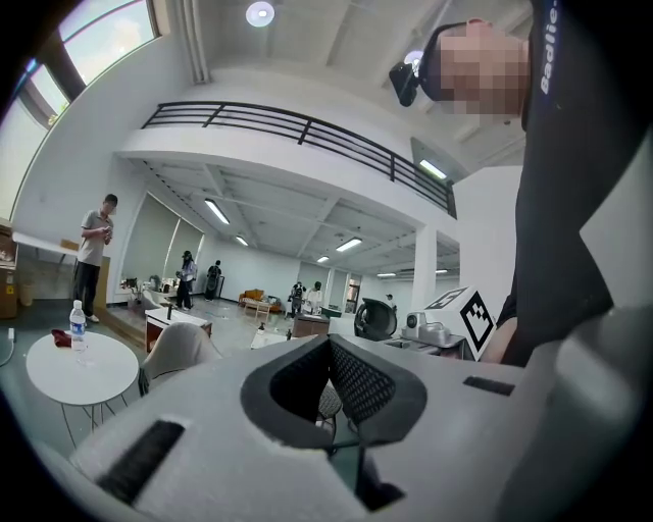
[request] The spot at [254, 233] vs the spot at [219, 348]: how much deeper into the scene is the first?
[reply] Approximately 266 cm.
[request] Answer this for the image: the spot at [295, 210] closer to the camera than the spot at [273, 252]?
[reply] Yes.
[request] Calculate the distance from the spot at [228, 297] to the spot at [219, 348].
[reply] Approximately 290 cm.
